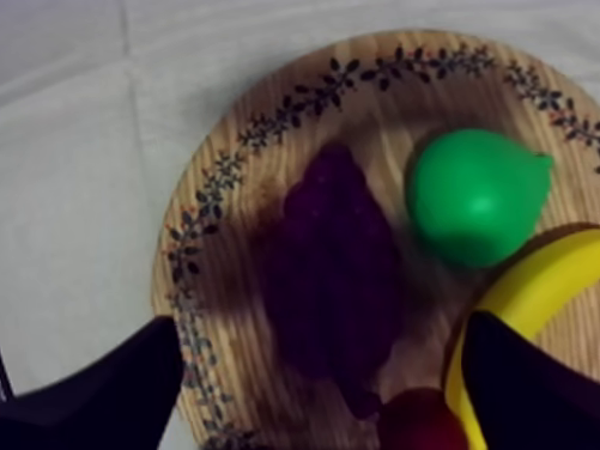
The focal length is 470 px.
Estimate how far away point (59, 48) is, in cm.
24.3
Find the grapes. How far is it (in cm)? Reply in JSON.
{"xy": [332, 263], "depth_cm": 20.0}
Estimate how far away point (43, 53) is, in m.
0.243
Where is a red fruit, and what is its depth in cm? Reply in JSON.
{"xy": [420, 419], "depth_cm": 21.3}
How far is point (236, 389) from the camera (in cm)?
23.7
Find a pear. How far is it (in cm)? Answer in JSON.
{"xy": [477, 198], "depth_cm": 19.3}
